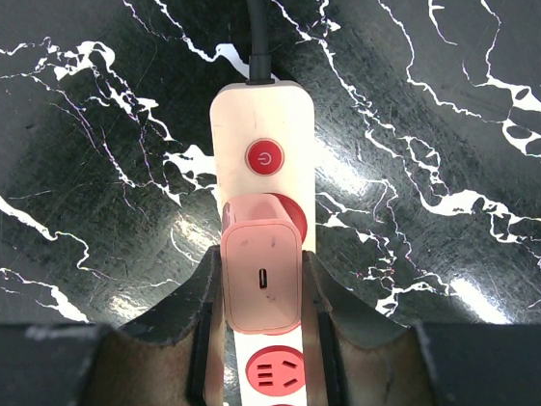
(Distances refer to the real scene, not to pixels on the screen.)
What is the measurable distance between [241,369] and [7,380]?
201 mm

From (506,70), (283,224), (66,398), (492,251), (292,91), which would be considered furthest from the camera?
(492,251)

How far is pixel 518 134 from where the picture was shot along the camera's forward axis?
0.201m

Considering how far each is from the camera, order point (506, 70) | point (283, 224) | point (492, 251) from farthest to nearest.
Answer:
point (492, 251) → point (506, 70) → point (283, 224)

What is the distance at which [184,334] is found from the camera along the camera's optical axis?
7.1cm

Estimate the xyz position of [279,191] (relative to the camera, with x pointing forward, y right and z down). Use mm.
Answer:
(178, 4, -5)

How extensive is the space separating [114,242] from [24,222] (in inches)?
1.96

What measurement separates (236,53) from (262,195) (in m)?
0.077

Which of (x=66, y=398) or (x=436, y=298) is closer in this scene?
(x=66, y=398)

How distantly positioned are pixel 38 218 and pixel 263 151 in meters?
0.136

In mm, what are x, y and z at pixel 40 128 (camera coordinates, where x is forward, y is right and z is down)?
(192, -118, -38)

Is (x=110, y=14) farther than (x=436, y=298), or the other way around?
(x=436, y=298)

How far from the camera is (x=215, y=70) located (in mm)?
185

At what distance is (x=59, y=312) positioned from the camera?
23.0cm

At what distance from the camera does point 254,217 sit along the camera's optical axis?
0.124 meters

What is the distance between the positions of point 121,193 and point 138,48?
7.5cm

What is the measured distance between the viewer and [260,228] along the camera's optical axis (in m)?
0.121

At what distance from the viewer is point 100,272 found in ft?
0.727

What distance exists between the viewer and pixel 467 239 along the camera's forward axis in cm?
22.2

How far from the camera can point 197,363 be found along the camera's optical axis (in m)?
0.070

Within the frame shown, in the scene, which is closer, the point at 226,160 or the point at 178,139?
the point at 226,160

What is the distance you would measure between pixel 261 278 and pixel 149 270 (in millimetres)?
119

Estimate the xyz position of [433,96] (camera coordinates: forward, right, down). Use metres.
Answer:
(0.193, 0.083, -0.054)
